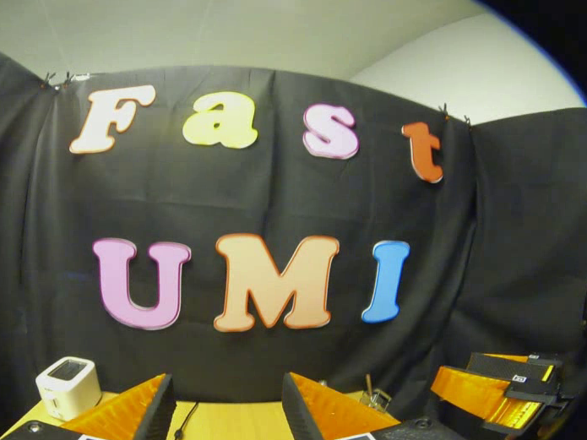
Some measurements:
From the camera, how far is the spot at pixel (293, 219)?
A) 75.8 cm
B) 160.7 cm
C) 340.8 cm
A

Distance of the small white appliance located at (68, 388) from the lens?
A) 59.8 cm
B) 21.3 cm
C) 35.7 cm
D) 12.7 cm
C

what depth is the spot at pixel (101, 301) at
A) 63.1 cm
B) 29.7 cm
A

